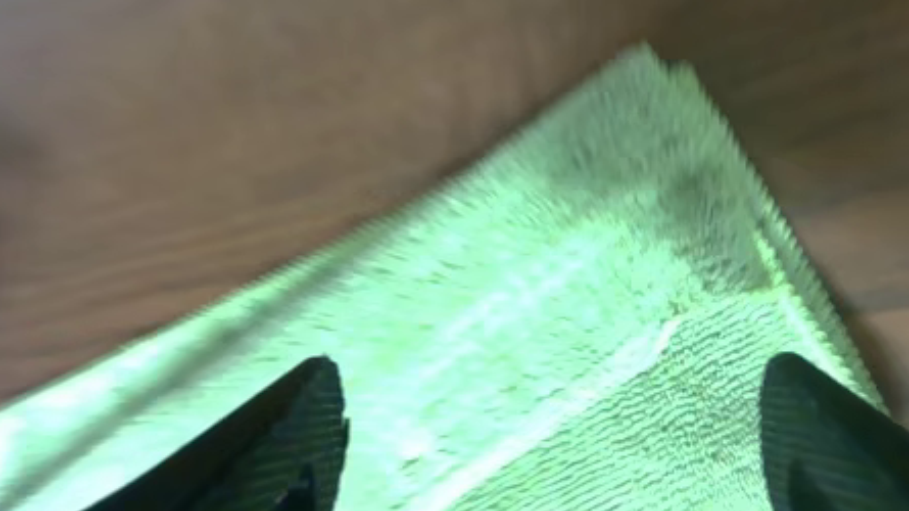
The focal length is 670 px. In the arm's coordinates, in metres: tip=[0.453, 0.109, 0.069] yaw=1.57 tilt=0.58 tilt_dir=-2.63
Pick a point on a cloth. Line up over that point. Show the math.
Cloth: pixel (552, 317)
Spot straight below the gripper: (637, 322)
Offset right in the picture ≈ -0.023 m
Offset up in the picture ≈ 0.000 m
Picture right, in the arm's axes = (cos(yaw), sin(yaw)) = (cos(1.57), sin(1.57)) = (0.001, 1.000)
Picture up, in the arm's axes = (-sin(yaw), cos(yaw)) = (-1.000, 0.001)
Move = offset right × picture right + offset up × picture up = -0.023 × (0.001, 1.000) + 0.000 × (-1.000, 0.001) = (0.000, -0.023) m
Goal = tip + move = (0.453, 0.109) + (0.000, -0.023) = (0.453, 0.086) m
Length of the move = √(0.000² + (-0.023)²) = 0.023 m
Already lined up (within 0.02 m)? 0.023 ≥ 0.02, so no
